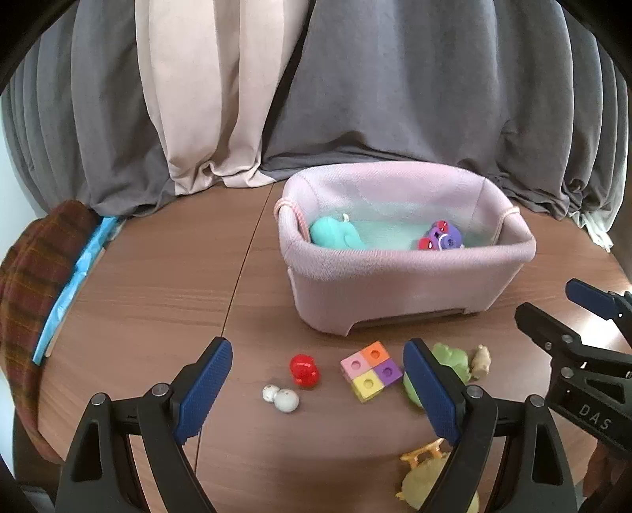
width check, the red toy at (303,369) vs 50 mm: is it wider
nope
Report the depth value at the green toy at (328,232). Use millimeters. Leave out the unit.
222
